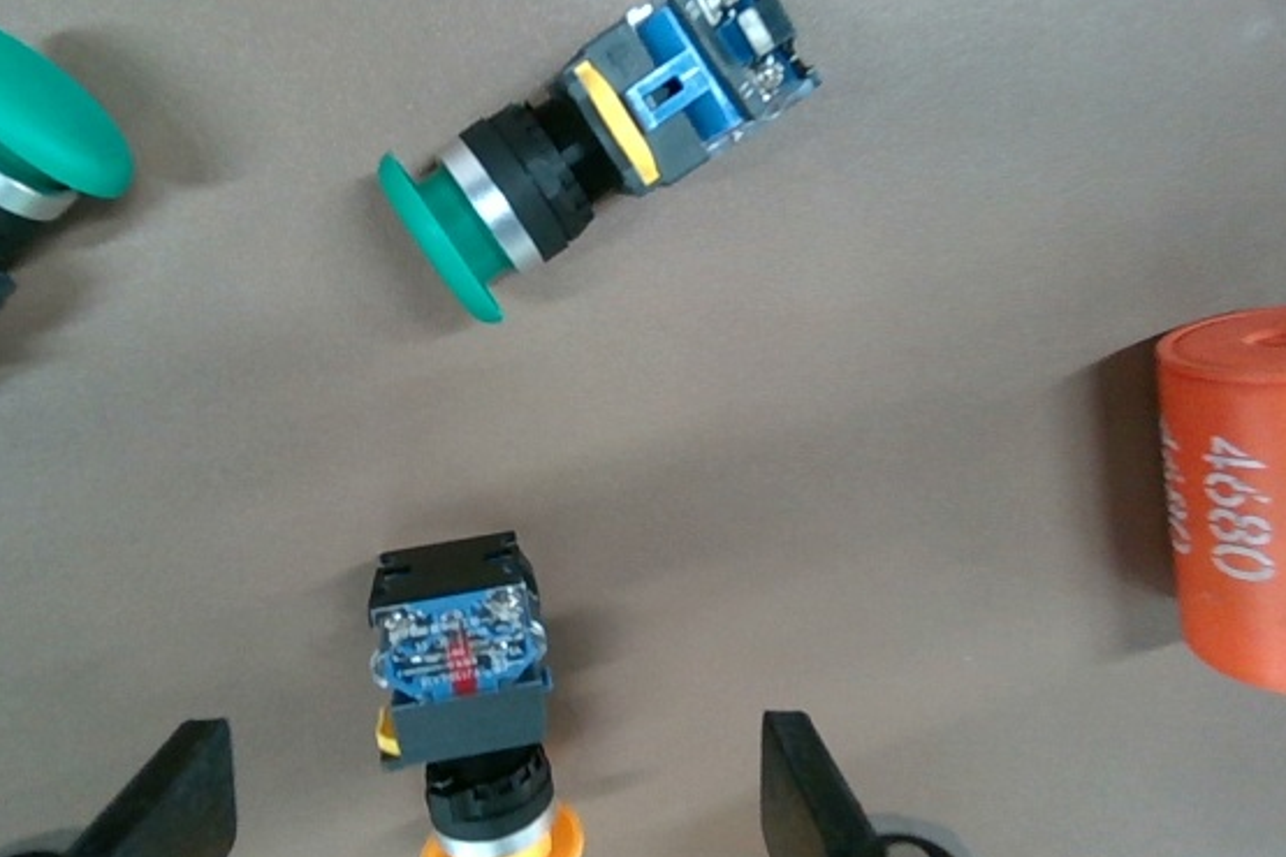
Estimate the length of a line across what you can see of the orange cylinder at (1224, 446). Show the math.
Physical span ≈ 8.6 cm
Opposite edges: (1224, 316), (1224, 672)
Span in pixels = 672 - 316 = 356 px
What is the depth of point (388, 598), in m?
0.19
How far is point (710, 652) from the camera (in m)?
0.23
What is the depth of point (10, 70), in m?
0.15
